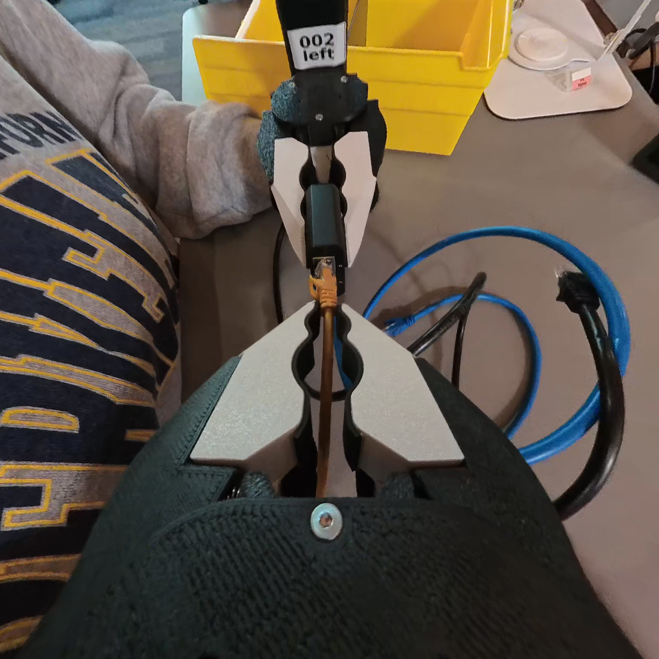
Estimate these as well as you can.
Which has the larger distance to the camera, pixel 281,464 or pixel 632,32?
Pixel 632,32.

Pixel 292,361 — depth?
Approx. 94 mm.

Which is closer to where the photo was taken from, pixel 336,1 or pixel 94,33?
Pixel 336,1.

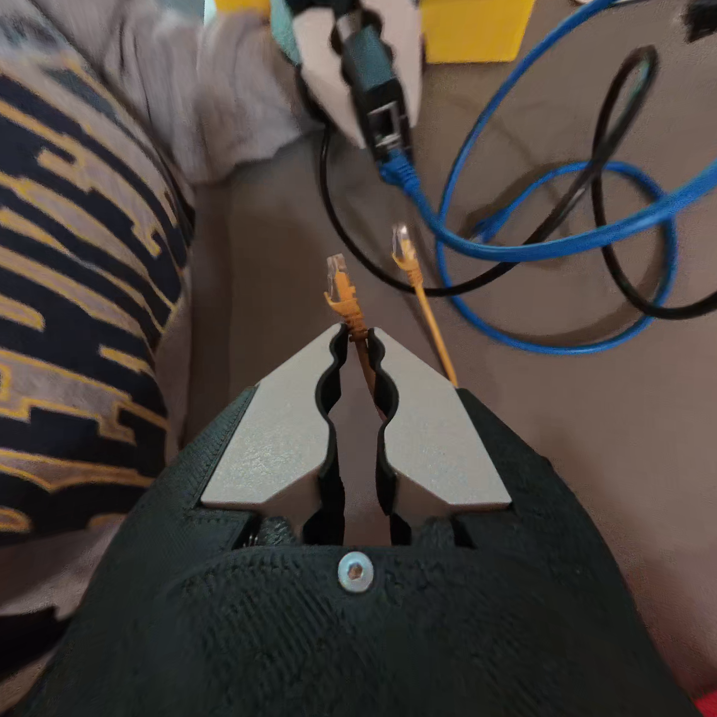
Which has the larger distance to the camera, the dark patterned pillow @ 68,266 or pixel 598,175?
Pixel 598,175.

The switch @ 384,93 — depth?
Approx. 144 mm.

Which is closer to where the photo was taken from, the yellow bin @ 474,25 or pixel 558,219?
Pixel 558,219.

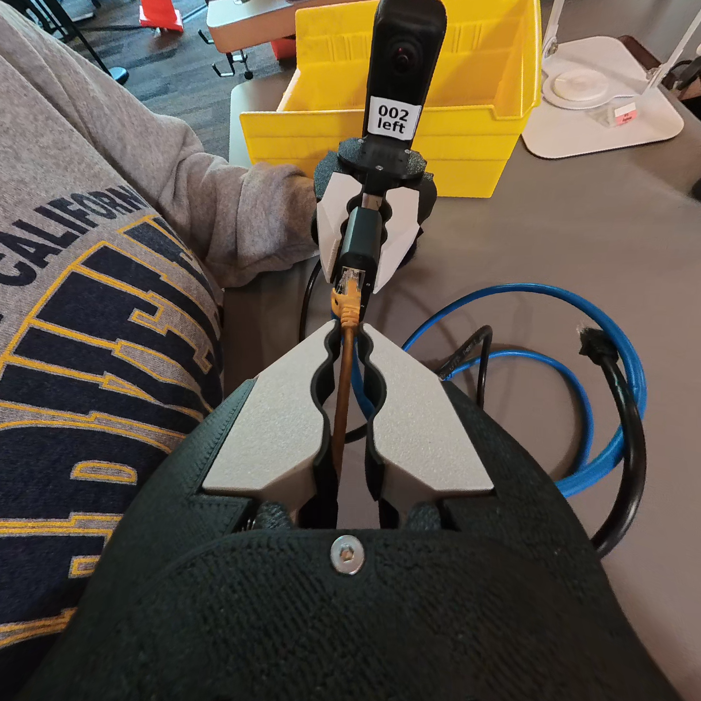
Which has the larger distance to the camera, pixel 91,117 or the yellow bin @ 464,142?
The yellow bin @ 464,142.

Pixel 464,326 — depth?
Approx. 288 mm.

